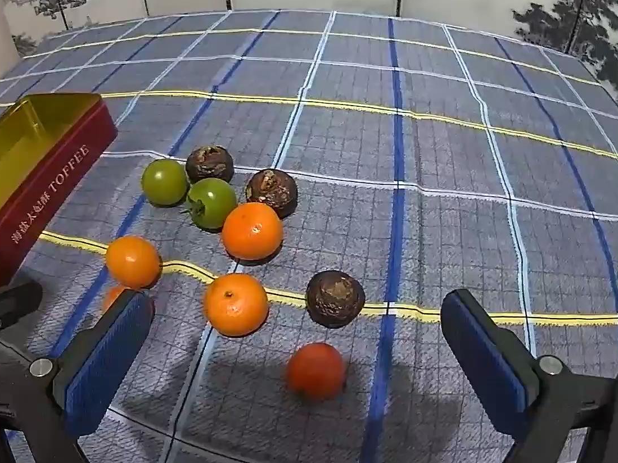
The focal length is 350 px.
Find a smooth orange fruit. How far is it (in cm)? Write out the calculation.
Location: (237, 305)
Edge pixels: (203, 305), (268, 305)
Size in pixels = 268 - 203 = 65 px
Actual size ≈ 3.7 cm
Depth = focal length · actual size / size in pixels = 350 · 3.7 / 65 = 19.9 cm
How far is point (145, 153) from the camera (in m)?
0.314
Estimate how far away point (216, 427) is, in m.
0.155
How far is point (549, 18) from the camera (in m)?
0.630
